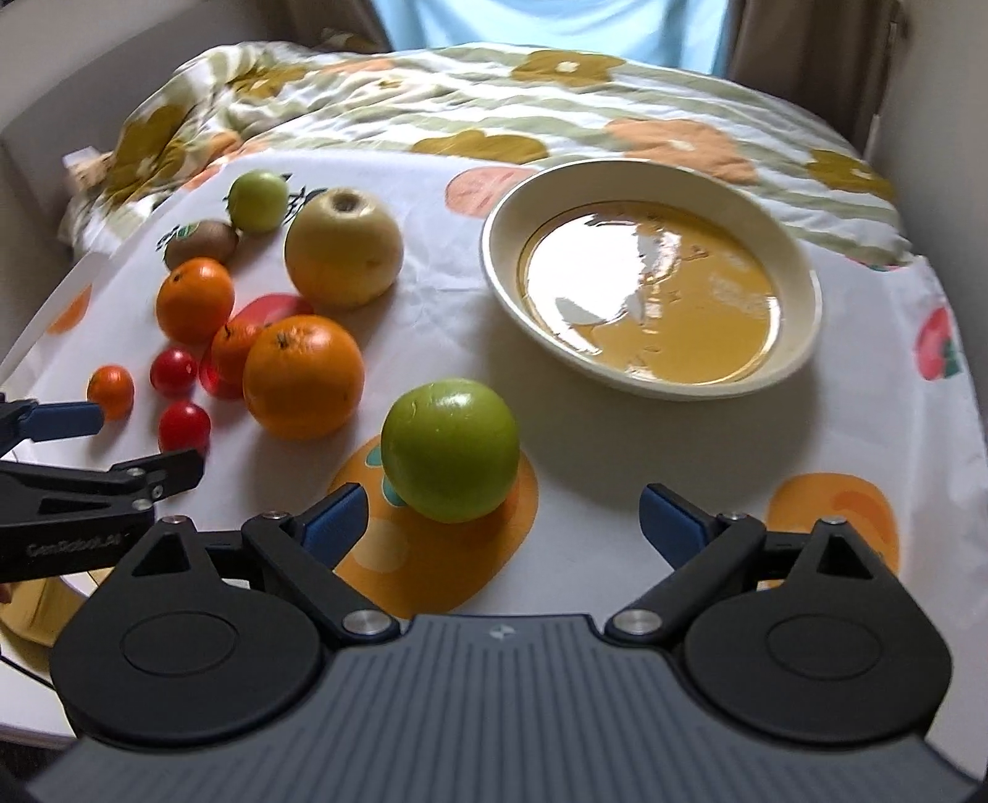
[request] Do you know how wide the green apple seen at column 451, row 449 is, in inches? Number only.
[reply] 2
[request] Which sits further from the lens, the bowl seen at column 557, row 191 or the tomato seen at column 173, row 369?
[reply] bowl
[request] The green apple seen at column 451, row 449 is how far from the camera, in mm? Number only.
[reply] 160
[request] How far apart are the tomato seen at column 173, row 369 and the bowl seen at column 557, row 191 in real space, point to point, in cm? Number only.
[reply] 26
